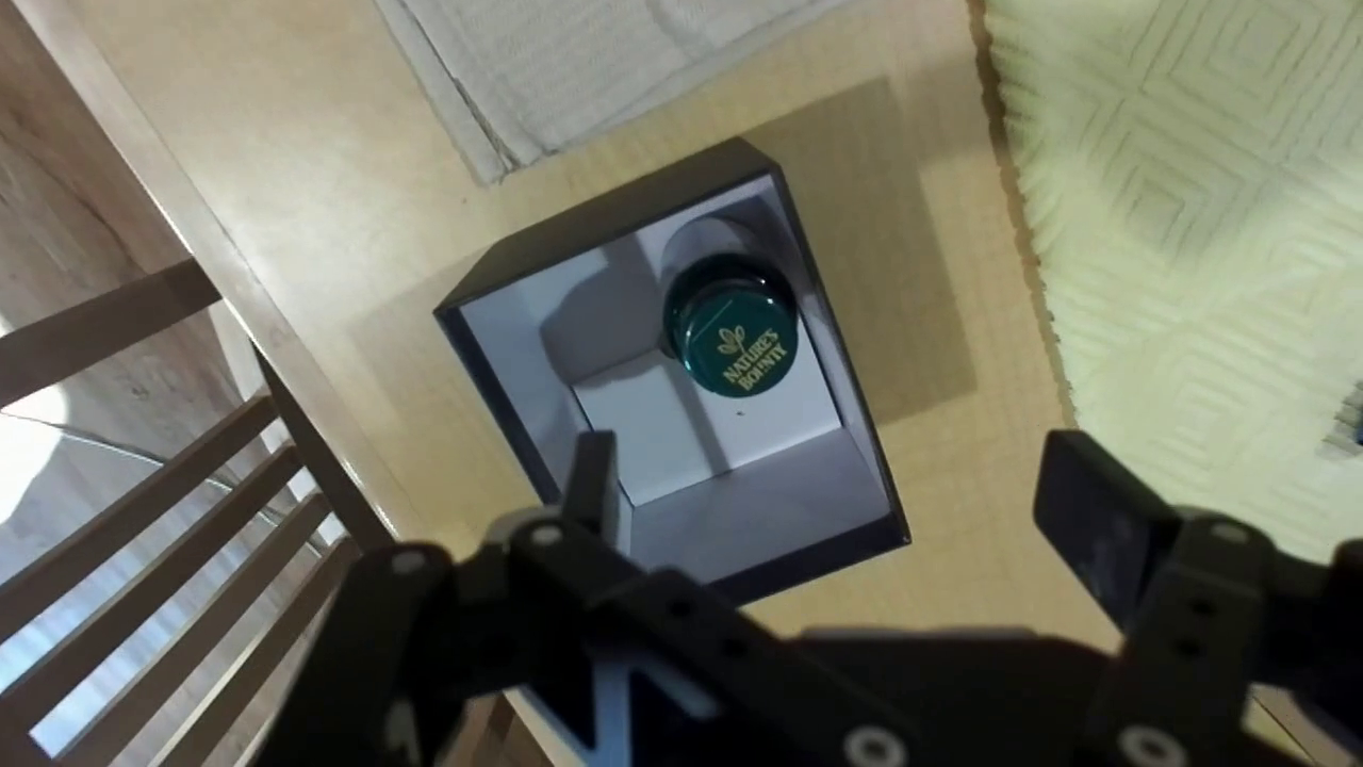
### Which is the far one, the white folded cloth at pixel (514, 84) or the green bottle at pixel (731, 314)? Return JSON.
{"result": "white folded cloth"}

